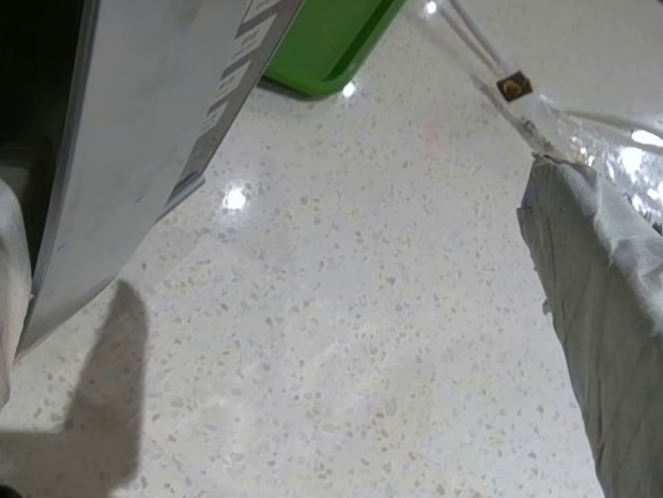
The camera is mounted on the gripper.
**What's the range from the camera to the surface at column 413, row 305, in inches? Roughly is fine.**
The surface at column 413, row 305 sits about 14 inches away.

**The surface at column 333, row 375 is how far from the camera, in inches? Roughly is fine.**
I'd say 12 inches.

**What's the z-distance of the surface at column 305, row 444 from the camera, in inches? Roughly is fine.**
Depth: 11 inches.

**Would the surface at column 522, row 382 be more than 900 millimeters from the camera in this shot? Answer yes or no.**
No.

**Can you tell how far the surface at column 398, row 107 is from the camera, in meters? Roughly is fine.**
Its depth is about 0.41 meters.

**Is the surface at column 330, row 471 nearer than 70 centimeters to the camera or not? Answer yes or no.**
Yes.

